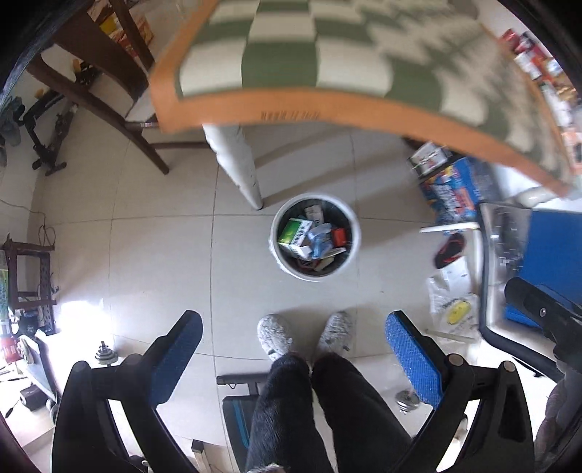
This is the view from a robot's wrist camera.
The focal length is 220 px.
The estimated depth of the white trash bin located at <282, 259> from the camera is 0.602 m.
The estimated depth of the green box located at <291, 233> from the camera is 0.596 m.
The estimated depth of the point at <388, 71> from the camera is 0.159 m.
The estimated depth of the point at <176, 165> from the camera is 0.881 m.
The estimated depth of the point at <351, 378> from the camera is 0.545 m.
